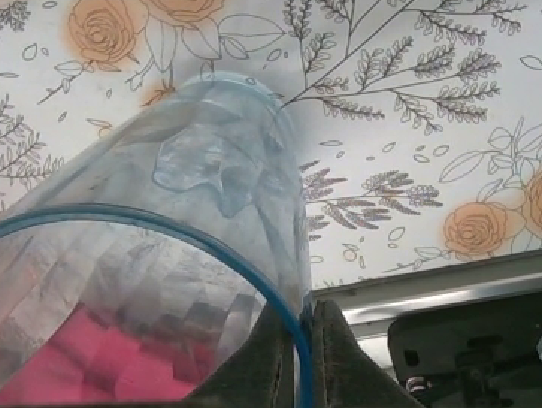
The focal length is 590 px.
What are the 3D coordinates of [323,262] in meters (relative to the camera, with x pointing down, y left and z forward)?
(0.027, -0.025, 0.271)

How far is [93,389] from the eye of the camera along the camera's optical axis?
0.523 ft

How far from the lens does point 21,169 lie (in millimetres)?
276

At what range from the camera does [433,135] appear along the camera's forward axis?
9.31 inches

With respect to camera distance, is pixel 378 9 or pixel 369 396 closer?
pixel 369 396

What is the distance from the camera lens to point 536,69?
0.22 meters

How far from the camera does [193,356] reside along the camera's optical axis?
0.17 m

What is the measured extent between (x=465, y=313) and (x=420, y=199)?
0.200 feet

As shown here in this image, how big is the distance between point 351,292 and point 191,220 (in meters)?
0.17

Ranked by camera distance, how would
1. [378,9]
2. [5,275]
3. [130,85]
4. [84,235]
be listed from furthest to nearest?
1. [130,85]
2. [378,9]
3. [84,235]
4. [5,275]

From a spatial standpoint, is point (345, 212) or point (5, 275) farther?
point (345, 212)

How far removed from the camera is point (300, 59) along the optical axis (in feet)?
0.76

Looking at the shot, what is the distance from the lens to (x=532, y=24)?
0.21m

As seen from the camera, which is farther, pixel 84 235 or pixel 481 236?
pixel 481 236

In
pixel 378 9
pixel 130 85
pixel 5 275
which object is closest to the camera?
pixel 5 275

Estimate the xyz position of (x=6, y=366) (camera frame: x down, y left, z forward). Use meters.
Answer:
(0.040, 0.065, 0.147)

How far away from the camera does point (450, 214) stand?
0.821 ft

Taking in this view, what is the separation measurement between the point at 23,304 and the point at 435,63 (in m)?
0.17

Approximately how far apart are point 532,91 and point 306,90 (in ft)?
0.29

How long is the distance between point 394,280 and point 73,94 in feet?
0.54

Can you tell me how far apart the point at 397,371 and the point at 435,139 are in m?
0.12

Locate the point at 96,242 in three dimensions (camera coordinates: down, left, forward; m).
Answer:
(0.012, 0.051, 0.177)

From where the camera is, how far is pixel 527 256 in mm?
255
